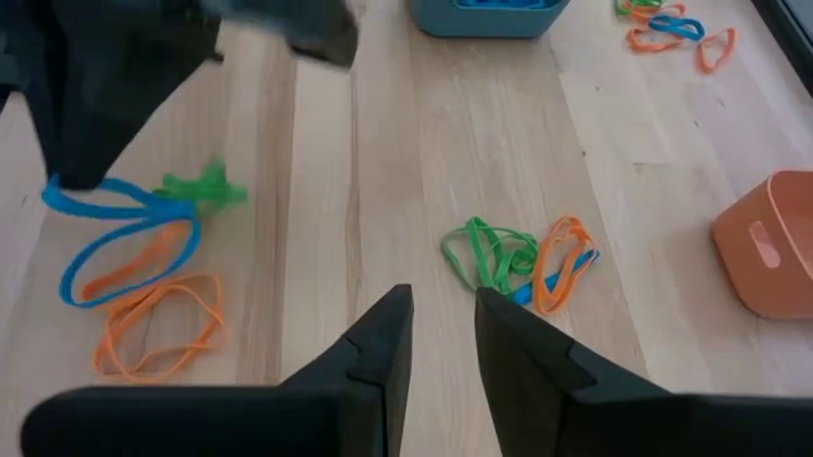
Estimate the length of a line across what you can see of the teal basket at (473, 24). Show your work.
Real span ≈ 12.8 cm
Opposite edges: (413, 19), (555, 19)
Apparent span = 555 − 413 = 142 px
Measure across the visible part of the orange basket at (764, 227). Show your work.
Real span ≈ 9.5 cm
Opposite edges: (762, 183), (762, 315)
Apparent span = 315 − 183 = 132 px
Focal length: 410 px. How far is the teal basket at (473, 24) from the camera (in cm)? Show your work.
Distance from the camera = focal length × real span / apparent span = 410 × 12.8 / 142 = 37.0 cm
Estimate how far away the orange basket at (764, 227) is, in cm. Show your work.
Distance from the camera = focal length × real span / apparent span = 410 × 9.5 / 132 = 29.5 cm
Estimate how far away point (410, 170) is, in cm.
30.3
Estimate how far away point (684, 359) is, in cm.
27.8
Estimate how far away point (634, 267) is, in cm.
30.3
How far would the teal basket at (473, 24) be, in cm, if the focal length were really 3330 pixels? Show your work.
Distance from the camera = focal length × real span / apparent span = 3330 × 12.8 / 142 = 300.2 cm
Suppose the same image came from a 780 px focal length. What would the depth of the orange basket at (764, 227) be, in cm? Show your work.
Distance from the camera = focal length × real span / apparent span = 780 × 9.5 / 132 = 56.1 cm
